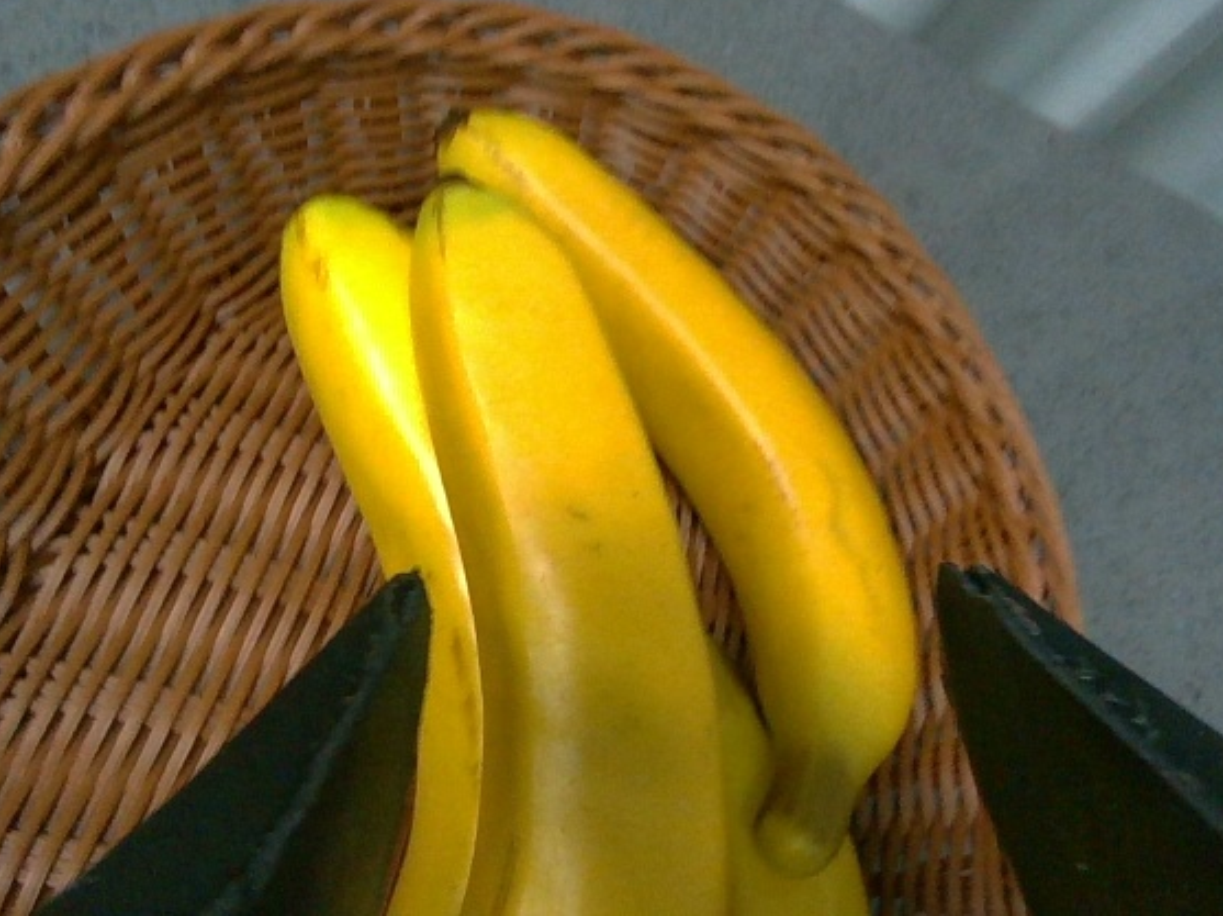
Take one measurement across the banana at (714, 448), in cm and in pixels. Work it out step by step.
True size ≈ 16.6 cm
Opposite edges: (568, 139), (870, 774)
Size in pixels = √((870 − 568)² + (774 − 139)²) = 703 px
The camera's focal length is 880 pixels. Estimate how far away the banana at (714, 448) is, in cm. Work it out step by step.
Depth = focal length × true size / size in pixels = 880 × 16.6 / 703 = 20.8 cm
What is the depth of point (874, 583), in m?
0.20
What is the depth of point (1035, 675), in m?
0.08
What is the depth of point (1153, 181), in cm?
43.4
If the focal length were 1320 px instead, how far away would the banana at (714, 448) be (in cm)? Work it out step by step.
Depth = focal length × true size / size in pixels = 1320 × 16.6 / 703 = 31.2 cm
